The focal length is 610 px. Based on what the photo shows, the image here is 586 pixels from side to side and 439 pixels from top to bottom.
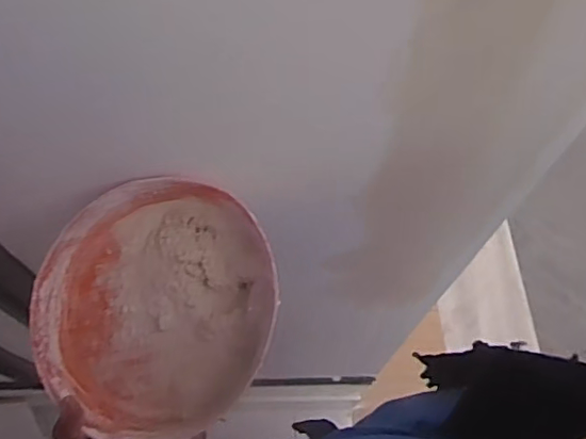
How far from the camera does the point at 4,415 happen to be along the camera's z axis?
1.669 meters

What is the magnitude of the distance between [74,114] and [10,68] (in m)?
0.087

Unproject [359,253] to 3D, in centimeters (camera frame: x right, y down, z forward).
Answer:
(8.0, 4.0, 74.0)

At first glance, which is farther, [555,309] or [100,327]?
[555,309]

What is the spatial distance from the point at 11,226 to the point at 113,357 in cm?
19.8

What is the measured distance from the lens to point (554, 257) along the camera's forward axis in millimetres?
2024

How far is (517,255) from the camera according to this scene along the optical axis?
200.1 centimetres

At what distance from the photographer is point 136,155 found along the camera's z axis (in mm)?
681

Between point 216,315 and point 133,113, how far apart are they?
0.872ft

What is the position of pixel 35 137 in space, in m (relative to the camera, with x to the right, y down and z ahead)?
(-0.249, -0.079, 0.581)

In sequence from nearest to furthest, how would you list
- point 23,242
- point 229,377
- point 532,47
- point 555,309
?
1. point 532,47
2. point 229,377
3. point 23,242
4. point 555,309

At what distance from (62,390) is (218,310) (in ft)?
0.464

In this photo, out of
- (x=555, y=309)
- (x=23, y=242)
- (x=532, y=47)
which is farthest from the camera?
(x=555, y=309)

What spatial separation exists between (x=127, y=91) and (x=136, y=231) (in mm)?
183

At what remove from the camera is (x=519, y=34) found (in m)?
0.369

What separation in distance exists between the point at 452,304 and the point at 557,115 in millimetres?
1601

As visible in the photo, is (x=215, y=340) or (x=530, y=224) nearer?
(x=215, y=340)

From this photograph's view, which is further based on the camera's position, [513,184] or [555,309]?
[555,309]

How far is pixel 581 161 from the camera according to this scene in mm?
2082

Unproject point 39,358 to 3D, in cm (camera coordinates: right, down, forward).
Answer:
(-20.7, 11.4, 50.1)

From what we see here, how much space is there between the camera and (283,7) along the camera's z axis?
0.714 metres

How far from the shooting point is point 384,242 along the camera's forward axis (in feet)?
2.357

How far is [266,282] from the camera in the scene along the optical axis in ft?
1.631
